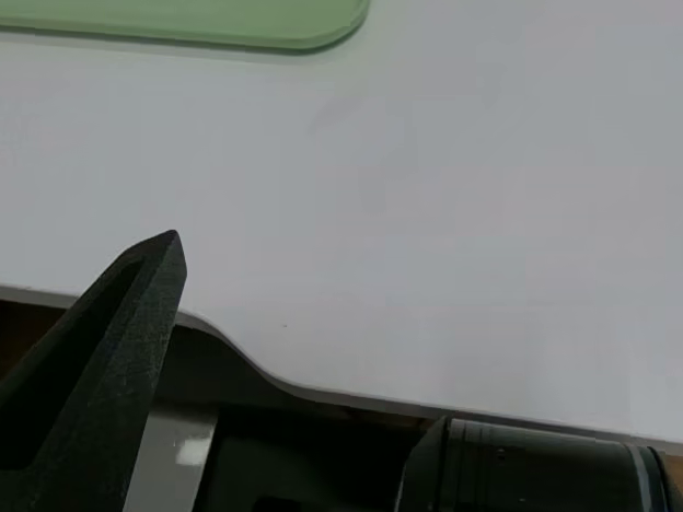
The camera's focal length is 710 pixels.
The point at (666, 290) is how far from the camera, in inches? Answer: That's 11.0 in.
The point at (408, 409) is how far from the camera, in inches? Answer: That's 10.8 in.
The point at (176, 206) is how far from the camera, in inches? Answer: That's 12.8 in.
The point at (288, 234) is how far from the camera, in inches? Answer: That's 12.3 in.
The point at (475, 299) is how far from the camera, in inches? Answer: That's 11.3 in.
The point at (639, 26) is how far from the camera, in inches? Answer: That's 13.8 in.
